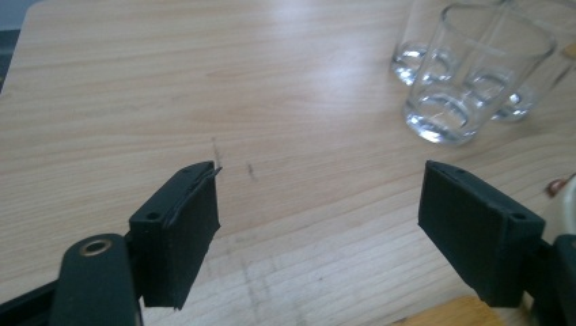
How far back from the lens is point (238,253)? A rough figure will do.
0.17 meters
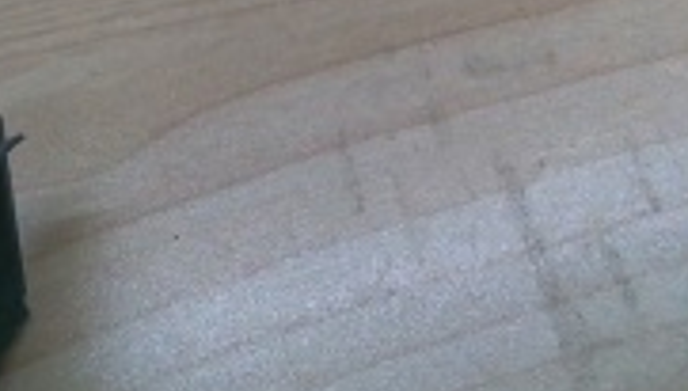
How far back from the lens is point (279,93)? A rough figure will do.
0.11 meters
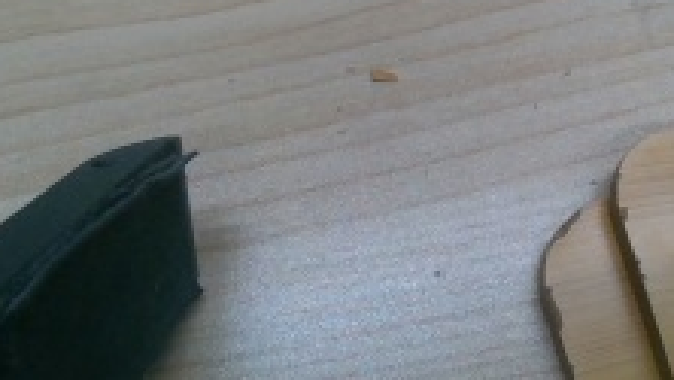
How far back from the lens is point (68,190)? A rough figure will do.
0.08 meters
